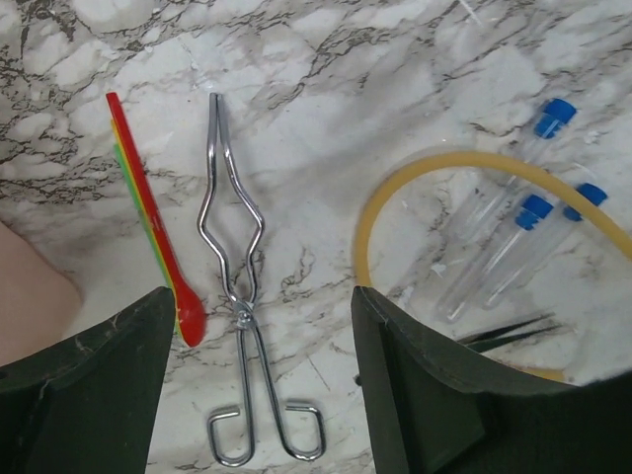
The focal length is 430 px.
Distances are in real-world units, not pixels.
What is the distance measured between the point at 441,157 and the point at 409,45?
0.056 m

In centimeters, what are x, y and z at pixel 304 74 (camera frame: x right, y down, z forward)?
(-0.6, -7.9, 21.0)

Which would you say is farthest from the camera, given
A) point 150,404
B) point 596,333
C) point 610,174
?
point 596,333

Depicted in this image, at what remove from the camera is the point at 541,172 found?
21.2 cm

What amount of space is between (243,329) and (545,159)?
19.0 cm

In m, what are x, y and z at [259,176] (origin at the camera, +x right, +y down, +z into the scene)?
(-0.030, -0.032, 0.225)

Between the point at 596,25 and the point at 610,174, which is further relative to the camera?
the point at 610,174

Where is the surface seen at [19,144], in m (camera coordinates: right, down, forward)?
(-0.155, -0.048, 0.213)

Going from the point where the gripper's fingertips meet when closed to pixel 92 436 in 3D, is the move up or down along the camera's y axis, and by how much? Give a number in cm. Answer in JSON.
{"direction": "down", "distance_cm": 1.8}

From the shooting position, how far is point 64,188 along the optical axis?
0.221 m

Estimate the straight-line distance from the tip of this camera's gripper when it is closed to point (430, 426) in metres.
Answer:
0.082

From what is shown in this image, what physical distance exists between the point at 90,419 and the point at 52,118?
7.34 inches

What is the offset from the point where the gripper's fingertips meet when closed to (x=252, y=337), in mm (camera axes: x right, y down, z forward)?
(-21, 40, 108)

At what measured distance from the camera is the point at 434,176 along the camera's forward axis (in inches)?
9.03

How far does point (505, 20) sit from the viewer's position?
20.7 cm

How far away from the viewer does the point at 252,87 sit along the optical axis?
21.0cm

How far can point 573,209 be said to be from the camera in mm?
229

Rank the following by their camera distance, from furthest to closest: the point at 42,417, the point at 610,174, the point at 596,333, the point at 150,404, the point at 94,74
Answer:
the point at 596,333
the point at 610,174
the point at 94,74
the point at 150,404
the point at 42,417

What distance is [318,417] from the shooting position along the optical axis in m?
0.274

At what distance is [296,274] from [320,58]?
114mm

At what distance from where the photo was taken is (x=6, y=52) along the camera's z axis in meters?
0.199

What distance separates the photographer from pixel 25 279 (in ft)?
0.655

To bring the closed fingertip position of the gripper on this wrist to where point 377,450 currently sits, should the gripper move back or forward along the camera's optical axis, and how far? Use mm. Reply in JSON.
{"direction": "back", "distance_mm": 33}

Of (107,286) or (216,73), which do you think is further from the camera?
(107,286)

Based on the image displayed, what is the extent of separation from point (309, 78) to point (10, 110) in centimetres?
15.3

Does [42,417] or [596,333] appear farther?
[596,333]

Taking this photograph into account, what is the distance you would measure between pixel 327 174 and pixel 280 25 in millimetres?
75
